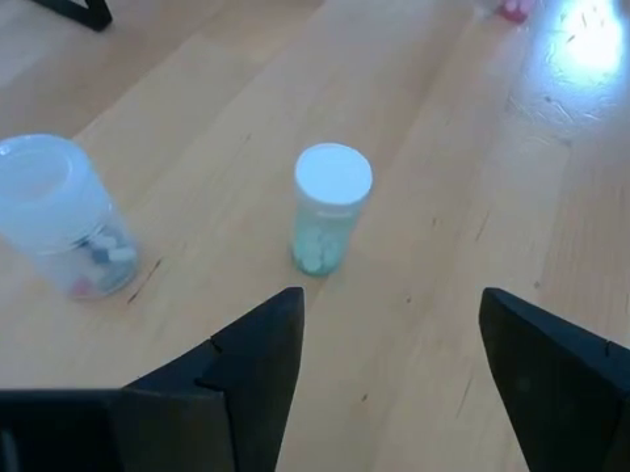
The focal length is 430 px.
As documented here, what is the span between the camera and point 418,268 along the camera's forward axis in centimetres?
19.8

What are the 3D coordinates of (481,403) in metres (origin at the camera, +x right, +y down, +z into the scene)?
(0.069, 0.070, 0.169)

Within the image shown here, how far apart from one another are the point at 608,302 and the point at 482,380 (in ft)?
0.28

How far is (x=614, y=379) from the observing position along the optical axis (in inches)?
2.25

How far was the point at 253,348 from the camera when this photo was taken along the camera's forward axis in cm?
7.5

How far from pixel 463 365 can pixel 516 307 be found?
0.329ft

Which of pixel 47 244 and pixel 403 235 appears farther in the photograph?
pixel 403 235

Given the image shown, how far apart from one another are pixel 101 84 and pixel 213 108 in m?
0.06

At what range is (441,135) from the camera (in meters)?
0.24

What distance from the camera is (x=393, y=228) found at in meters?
0.21

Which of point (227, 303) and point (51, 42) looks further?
point (51, 42)

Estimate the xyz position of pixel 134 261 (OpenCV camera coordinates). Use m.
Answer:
(-0.074, 0.011, 0.182)

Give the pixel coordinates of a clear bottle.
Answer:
[54,215]

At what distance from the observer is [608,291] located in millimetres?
202

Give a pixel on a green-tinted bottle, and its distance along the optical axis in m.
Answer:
(327,207), 0.139 m

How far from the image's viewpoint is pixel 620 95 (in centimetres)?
28.3

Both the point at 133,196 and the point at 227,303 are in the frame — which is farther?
the point at 133,196

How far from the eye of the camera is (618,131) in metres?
0.26
